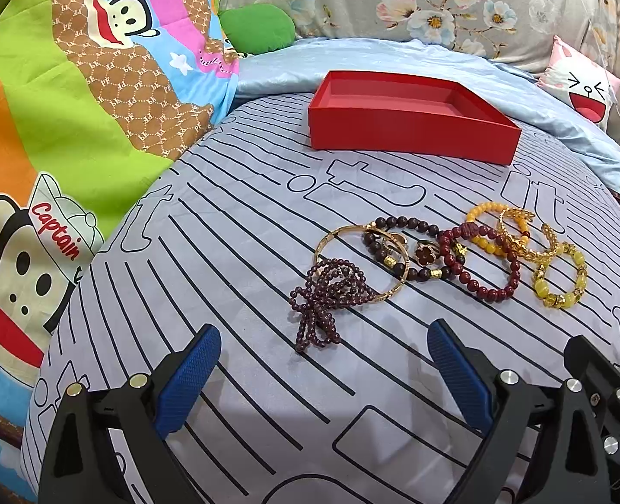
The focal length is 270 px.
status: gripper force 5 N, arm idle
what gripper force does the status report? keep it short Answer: 5 N
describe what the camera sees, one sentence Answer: A gripper with blue pads is over a grey surface with black stripes, where several beaded bracelets lie in front of an empty red tray, with colourful cartoon fabric and cushions around it.
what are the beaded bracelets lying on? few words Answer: grey fabric with black lines
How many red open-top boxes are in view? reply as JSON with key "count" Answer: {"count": 1}
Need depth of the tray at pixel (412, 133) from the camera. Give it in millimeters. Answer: 237 mm.
